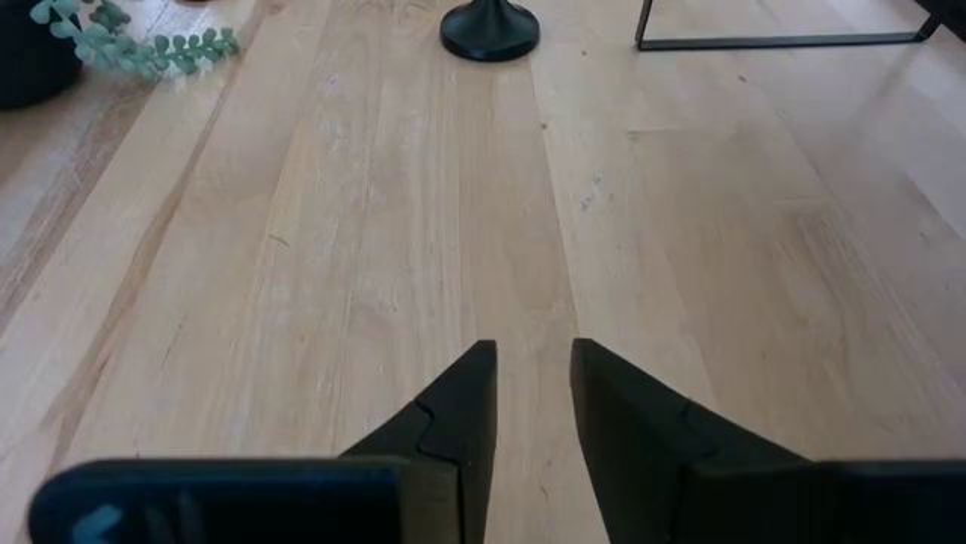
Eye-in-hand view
Expressed in the hand's own frame, the displacement to the green potted plant at pixel (49, 43) is 25.9 centimetres to the left, 8.4 centimetres up and 20.9 centimetres forward.
